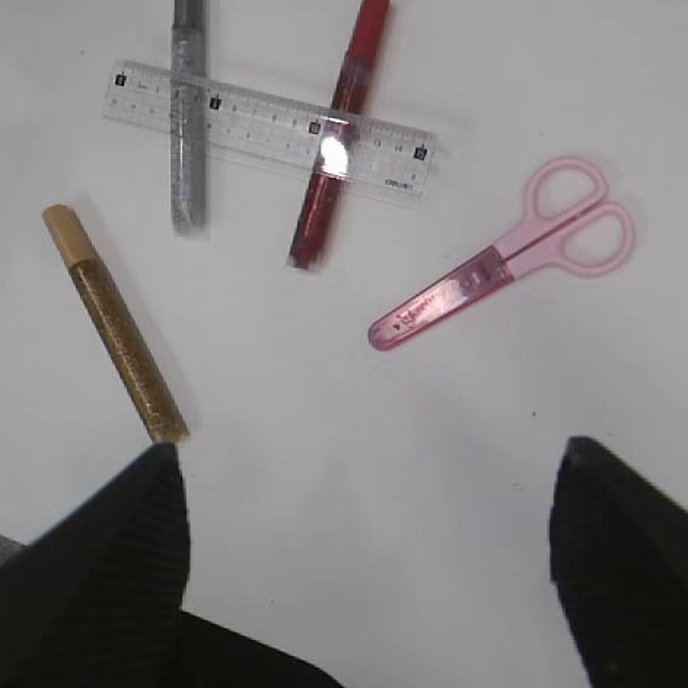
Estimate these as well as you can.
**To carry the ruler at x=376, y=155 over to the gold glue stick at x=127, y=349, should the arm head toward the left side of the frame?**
yes

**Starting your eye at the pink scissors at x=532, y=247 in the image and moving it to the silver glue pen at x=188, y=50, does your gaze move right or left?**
left

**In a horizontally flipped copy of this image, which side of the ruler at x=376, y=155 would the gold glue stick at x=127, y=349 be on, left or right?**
right

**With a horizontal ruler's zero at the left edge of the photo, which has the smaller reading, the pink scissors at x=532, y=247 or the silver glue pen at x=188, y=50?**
the silver glue pen

